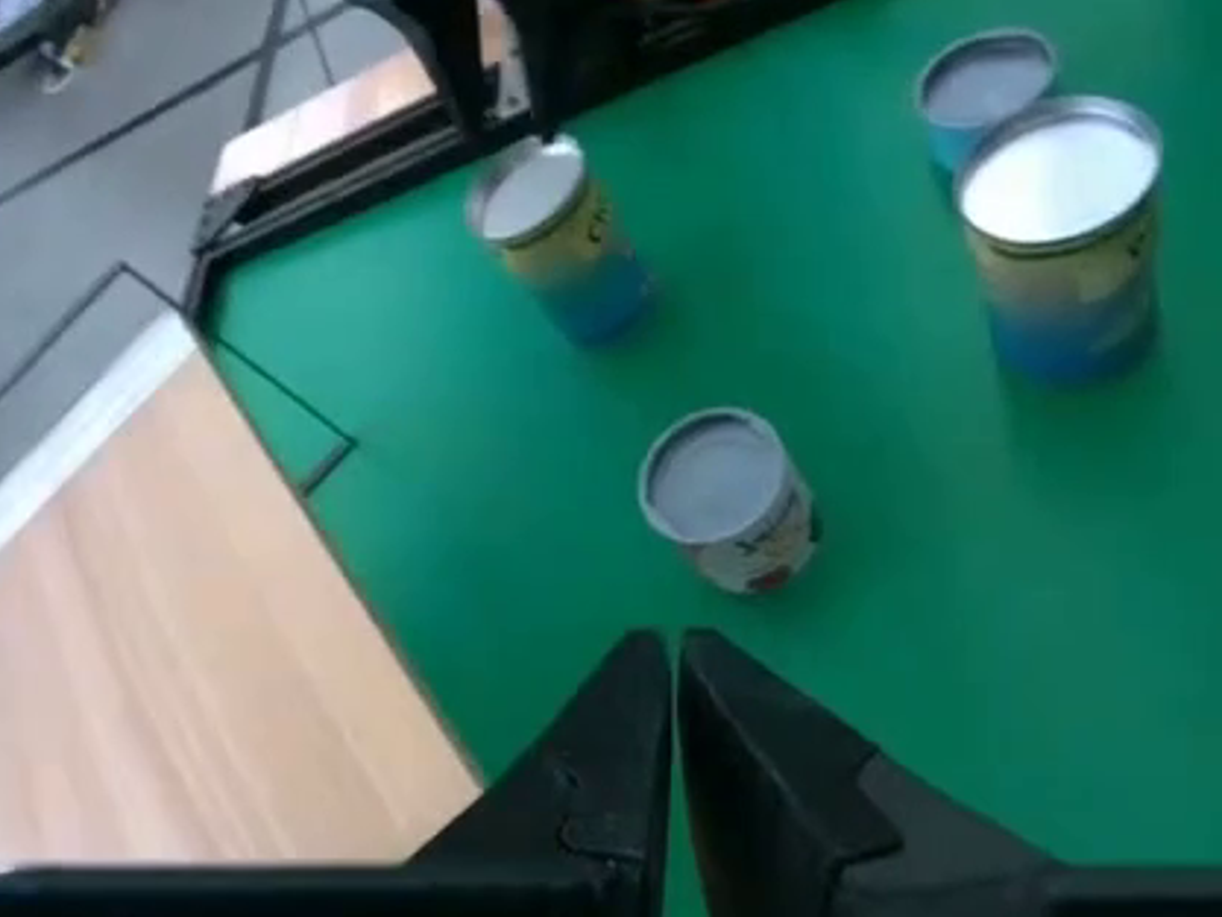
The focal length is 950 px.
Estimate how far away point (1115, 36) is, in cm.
47.4
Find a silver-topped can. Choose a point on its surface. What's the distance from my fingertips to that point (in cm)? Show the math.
Where the fingertips would meet: pixel (674, 670), depth ≈ 11.0 cm
Silver-topped can: pixel (540, 218), depth ≈ 47.0 cm
Ahead = object depth − fingertip depth = 47.0 − 11.0 = 36.0 cm
Right of the fingertips ≈ -3.3 cm
Down from the fingertips ≈ -16.1 cm
Straight-line distance = √(ahead² + right² + down²) = √(36.0² + (-3.3)² + (-16.1)²) = 39.6 cm
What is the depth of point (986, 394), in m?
0.421
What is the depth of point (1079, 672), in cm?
35.4
